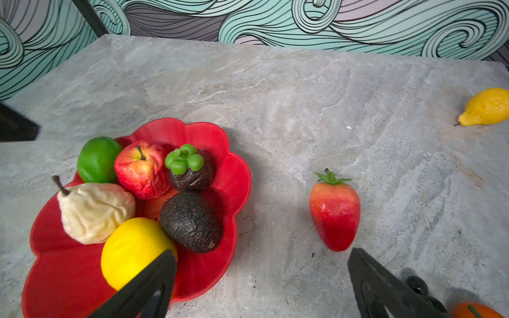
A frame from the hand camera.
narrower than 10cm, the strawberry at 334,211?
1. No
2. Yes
2.

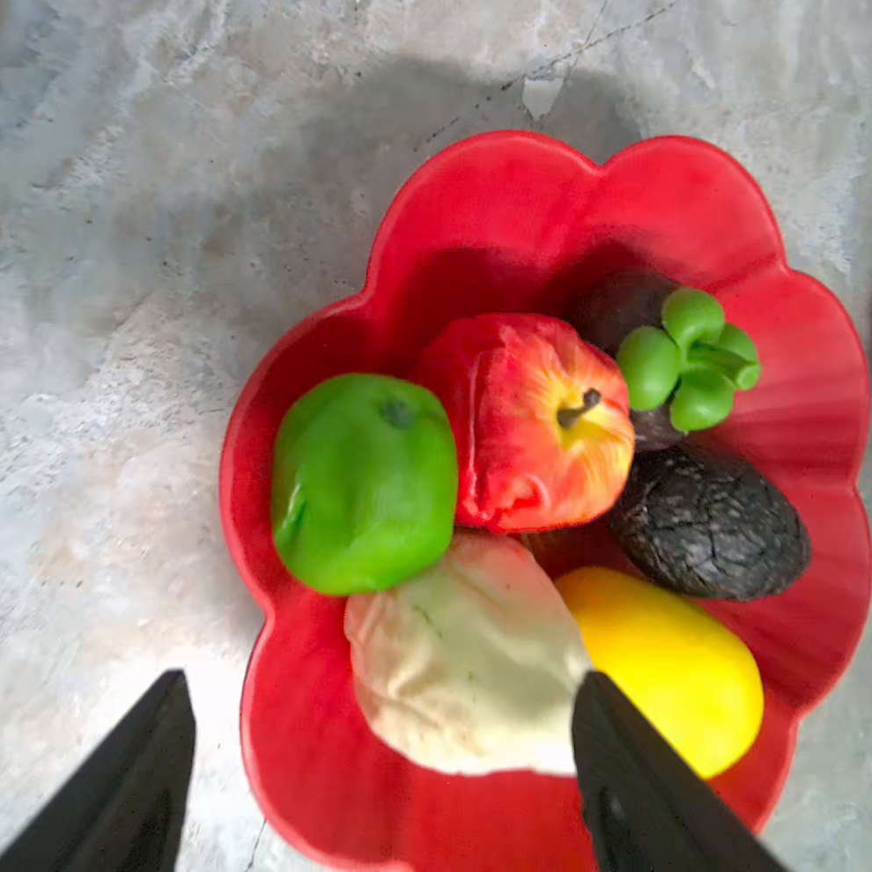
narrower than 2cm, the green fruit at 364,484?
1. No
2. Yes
1.

